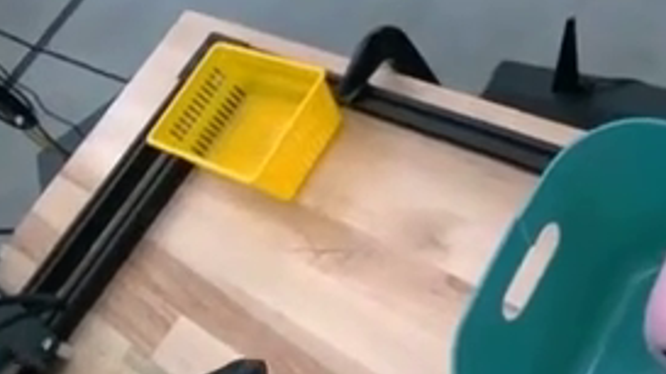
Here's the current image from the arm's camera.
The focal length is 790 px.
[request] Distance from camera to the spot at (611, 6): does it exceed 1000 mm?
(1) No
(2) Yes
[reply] 2
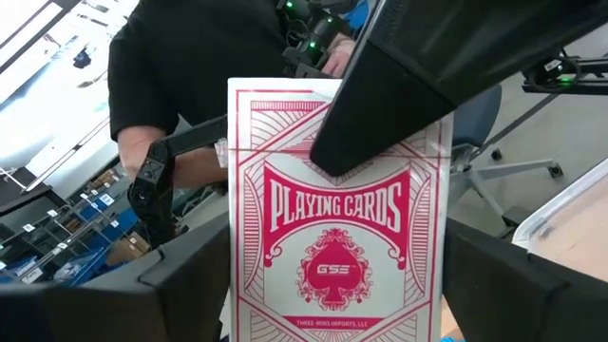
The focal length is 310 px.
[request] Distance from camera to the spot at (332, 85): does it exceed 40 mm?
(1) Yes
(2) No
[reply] 1
